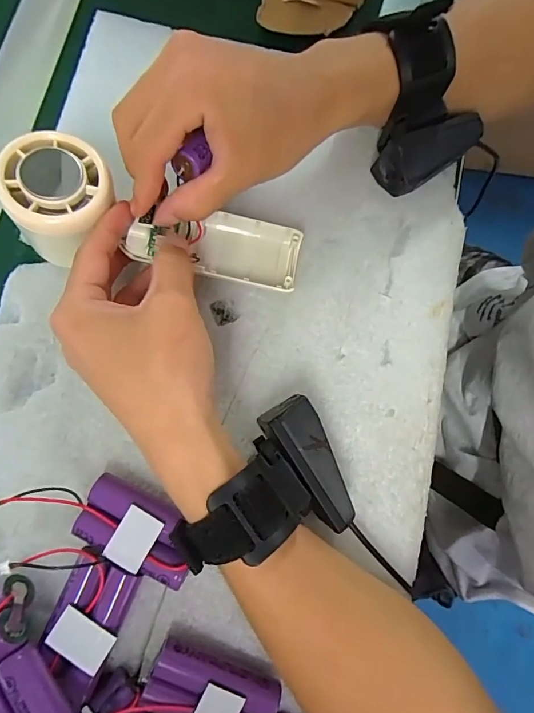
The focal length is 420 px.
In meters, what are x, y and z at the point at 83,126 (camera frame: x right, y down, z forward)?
(-0.127, -0.159, 0.296)

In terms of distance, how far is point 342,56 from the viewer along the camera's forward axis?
0.230 meters

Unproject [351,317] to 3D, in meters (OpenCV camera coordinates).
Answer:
(0.054, -0.025, 0.269)

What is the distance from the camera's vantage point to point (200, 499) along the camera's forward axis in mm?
183

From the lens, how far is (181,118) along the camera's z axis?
0.198 metres

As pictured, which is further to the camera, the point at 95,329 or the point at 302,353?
the point at 302,353

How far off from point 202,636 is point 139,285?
202 mm

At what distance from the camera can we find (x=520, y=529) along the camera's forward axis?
26.6 centimetres

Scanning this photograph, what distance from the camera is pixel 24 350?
0.850 feet

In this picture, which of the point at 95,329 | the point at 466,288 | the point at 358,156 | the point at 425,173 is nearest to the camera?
the point at 95,329

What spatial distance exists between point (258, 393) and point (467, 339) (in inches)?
10.47

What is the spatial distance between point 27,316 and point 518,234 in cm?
50.1

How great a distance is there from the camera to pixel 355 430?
0.255 m

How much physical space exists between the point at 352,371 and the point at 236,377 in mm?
72

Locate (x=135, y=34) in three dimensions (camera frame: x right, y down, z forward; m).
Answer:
(-0.091, -0.225, 0.298)

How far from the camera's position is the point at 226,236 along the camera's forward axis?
267mm

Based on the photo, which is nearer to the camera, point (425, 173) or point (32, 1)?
point (425, 173)

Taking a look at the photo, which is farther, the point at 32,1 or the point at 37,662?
the point at 32,1

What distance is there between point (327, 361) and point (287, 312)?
4.0 centimetres

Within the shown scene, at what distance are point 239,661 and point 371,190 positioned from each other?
0.294 m

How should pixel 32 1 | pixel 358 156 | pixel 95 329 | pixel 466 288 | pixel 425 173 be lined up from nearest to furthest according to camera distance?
pixel 95 329
pixel 425 173
pixel 358 156
pixel 32 1
pixel 466 288

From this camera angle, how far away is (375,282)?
0.899 feet

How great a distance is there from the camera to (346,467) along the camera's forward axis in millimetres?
253
